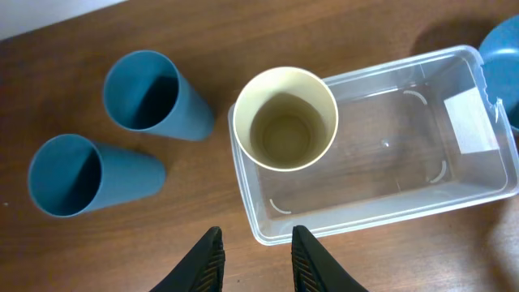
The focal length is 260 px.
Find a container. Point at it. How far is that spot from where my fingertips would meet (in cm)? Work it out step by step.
Where the fingertips would meet: at (257, 239), depth ≈ 9.5 cm
Container: at (420, 161), depth ≈ 39.9 cm
Ahead = object depth − fingertip depth = 39.9 − 9.5 = 30.4 cm
Right of the fingertips ≈ 24.6 cm
Down from the fingertips ≈ -1.1 cm
Total distance = √(ahead² + right² + down²) = √(30.4² + 24.6² + (-1.1)²) = 39.1 cm
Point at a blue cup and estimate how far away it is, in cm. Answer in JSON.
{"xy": [91, 175], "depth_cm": 36.9}
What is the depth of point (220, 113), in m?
0.44
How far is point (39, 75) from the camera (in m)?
0.50
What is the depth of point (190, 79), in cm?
45.8
